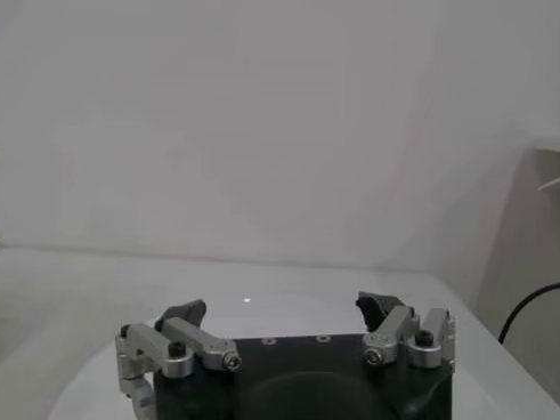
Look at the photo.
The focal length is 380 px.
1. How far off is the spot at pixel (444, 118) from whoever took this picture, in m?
0.553 meters
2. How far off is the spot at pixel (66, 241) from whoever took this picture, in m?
0.611 meters
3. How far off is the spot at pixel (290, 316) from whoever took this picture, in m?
0.421 meters
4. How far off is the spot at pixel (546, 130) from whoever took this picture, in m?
0.559 meters
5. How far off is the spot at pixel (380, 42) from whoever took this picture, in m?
0.525 meters
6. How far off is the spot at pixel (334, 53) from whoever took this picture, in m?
0.528 meters
